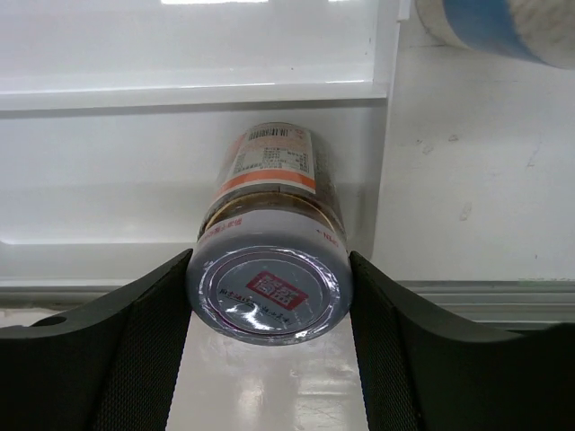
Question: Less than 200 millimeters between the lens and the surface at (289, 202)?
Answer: yes

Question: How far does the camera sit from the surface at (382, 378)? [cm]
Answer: 9.5 centimeters

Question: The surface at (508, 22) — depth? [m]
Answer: 0.101 meters

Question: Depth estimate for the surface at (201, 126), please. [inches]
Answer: 7.9 inches

